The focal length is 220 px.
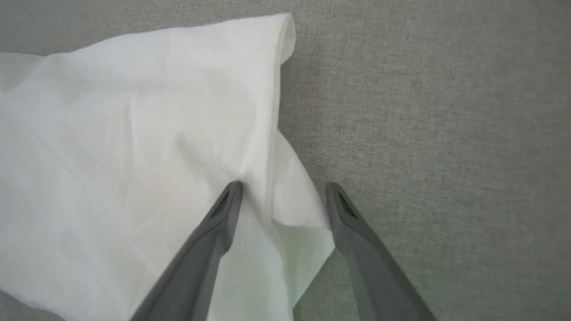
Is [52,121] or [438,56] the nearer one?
[438,56]

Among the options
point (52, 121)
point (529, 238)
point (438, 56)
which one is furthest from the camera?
point (52, 121)

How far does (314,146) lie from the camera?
0.119m

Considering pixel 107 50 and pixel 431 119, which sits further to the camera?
pixel 107 50

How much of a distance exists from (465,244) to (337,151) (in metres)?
0.072

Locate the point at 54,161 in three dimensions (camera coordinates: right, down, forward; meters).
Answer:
(-0.160, 0.002, 0.146)

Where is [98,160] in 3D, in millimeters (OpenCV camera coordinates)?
(-119, 1, 137)

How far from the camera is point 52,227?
139mm

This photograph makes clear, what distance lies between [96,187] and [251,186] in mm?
105

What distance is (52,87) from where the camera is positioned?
6.20 inches

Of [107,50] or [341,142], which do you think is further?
[107,50]

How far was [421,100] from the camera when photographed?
0.374 feet

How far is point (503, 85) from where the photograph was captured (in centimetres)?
10.7

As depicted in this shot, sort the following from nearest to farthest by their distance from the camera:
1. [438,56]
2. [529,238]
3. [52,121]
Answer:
[529,238]
[438,56]
[52,121]

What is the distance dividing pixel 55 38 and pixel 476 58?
33.8 centimetres

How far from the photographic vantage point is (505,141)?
102 mm

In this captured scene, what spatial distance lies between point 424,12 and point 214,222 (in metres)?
0.160

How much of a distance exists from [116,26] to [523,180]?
29.3cm

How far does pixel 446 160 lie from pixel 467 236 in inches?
1.42

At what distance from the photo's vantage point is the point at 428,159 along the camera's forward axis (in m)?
0.107

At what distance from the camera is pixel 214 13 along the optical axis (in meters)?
0.155

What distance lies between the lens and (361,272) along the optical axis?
0.068 m

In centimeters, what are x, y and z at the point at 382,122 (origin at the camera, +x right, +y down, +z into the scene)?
(5.2, -1.9, 11.5)
